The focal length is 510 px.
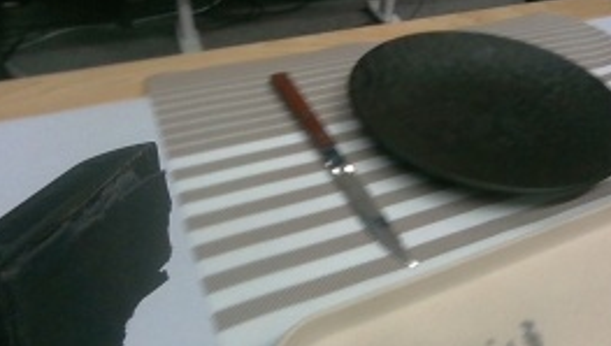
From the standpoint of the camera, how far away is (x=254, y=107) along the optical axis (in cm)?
38.8

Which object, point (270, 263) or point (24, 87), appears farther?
point (24, 87)

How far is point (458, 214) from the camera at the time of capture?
0.30 m

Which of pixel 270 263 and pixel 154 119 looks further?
pixel 154 119

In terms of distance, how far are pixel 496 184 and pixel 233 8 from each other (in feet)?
6.16

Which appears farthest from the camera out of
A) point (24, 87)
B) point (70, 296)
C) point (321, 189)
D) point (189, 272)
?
point (24, 87)

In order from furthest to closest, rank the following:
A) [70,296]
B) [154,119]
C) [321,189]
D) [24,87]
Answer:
[24,87] > [154,119] > [321,189] > [70,296]

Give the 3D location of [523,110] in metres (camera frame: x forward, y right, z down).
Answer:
(0.369, 0.168, -0.048)

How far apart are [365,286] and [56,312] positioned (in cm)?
20.9

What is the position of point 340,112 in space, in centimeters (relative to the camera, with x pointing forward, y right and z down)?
(38.0, 2.7, -4.6)

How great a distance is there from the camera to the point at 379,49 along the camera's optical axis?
1.342 ft

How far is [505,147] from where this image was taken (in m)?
0.33

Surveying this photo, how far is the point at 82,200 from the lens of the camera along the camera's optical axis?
73 millimetres

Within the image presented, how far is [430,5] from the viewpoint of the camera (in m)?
2.04

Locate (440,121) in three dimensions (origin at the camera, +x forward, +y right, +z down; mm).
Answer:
(356, 98, -37)

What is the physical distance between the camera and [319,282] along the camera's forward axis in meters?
0.27

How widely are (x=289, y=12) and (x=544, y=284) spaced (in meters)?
1.88

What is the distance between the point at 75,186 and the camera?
0.254ft

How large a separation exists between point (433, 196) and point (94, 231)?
262 mm

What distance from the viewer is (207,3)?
196.7 cm

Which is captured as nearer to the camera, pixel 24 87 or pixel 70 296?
pixel 70 296

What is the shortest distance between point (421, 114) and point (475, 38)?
123mm

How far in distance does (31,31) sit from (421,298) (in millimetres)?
1952
